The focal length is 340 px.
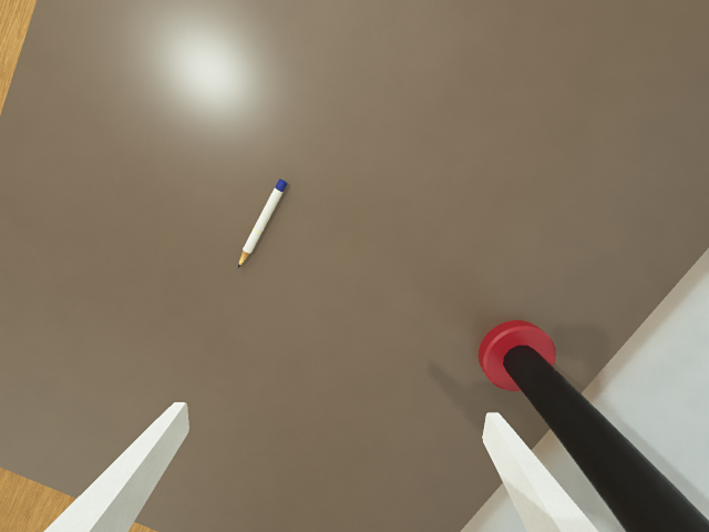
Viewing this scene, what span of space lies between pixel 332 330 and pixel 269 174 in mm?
201

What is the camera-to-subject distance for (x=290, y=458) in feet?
1.567

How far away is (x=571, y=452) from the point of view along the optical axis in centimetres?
28.3

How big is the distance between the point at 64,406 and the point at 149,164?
343 millimetres

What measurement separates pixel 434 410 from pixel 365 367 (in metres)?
0.115

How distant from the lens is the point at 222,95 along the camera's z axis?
14.10 inches

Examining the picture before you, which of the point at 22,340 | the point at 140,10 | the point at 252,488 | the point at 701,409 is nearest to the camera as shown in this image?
the point at 140,10

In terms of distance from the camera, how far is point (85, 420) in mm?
457

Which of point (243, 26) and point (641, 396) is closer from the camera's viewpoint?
point (243, 26)

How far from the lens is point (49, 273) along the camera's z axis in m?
0.404

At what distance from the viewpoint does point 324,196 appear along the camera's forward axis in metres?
0.386

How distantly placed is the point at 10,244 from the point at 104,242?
0.108m

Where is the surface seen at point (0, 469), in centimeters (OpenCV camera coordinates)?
(-127.0, 72.9, 122.7)

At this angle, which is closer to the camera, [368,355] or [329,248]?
[329,248]

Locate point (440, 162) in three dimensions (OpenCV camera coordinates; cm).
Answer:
(9.5, -11.5, 37.8)

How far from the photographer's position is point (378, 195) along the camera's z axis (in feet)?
1.268

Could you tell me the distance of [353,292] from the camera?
16.37 inches
